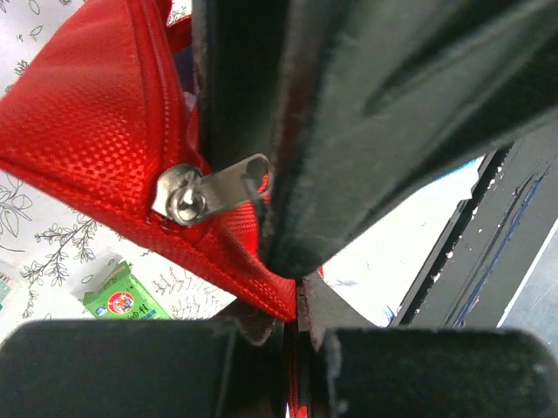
Prompt: Depth estimate for the spot at pixel (4, 284), please. Use centimeters. Tell me briefly.
Response: 21.4 cm, roughly.

Prompt: Say the depth of the spot at pixel (86, 60). Use centimeters. Tell me briefly.
Response: About 7.2 cm.

Prompt: Order the spot at pixel (488, 204) and the spot at pixel (98, 285) by distance to the camera: which is closest? Answer in a sentence.
Response: The spot at pixel (98, 285) is nearer.

